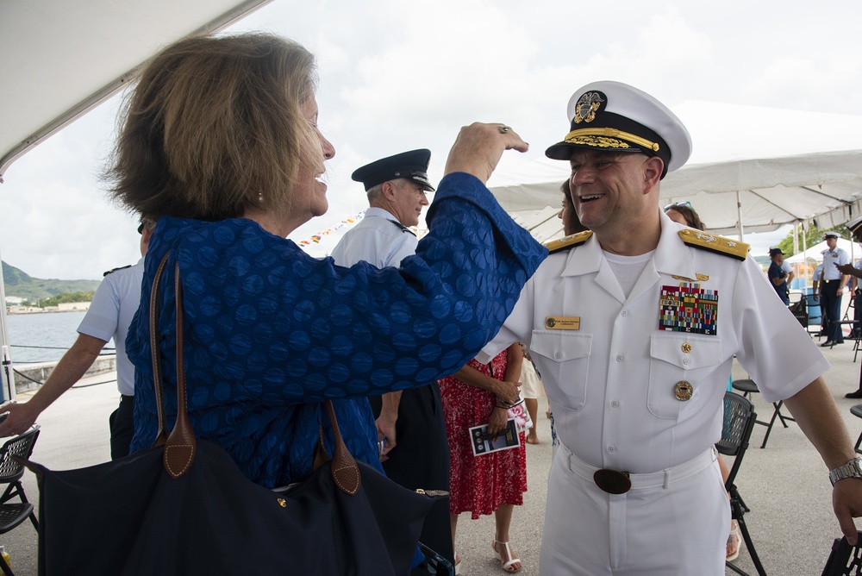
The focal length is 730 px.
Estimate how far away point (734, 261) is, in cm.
151.4
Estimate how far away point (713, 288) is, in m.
1.501
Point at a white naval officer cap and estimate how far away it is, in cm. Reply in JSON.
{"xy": [622, 125], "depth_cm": 158.8}
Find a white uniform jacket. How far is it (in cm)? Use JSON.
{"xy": [647, 359], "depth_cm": 149.7}
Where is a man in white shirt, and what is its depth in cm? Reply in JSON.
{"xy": [421, 404], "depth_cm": 220.5}
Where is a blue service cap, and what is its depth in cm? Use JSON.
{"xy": [396, 169], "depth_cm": 255.0}
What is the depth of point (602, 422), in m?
1.498
